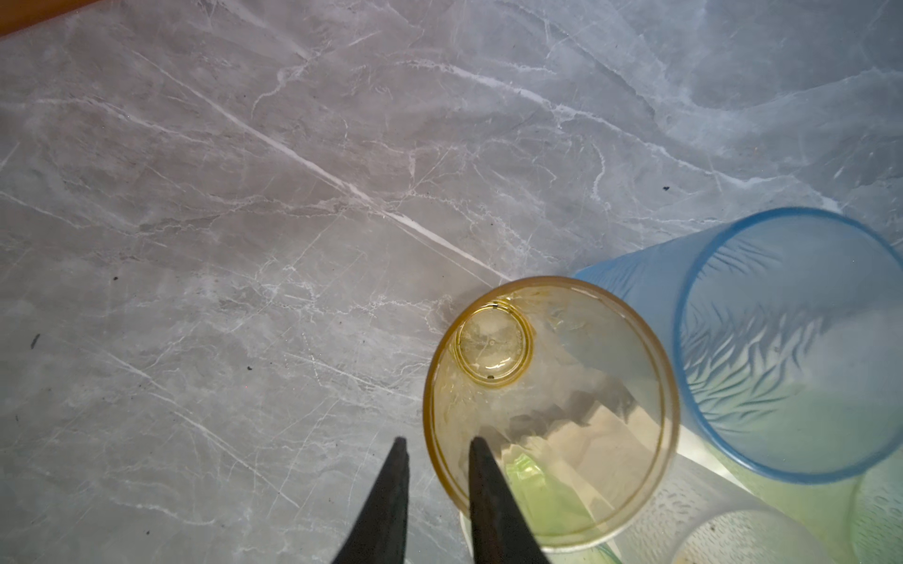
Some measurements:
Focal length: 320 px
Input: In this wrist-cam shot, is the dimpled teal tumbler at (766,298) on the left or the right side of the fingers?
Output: right
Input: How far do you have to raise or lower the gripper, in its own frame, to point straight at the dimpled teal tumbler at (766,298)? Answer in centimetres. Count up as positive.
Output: 1.5
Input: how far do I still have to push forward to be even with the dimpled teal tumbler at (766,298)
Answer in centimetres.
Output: 6.0
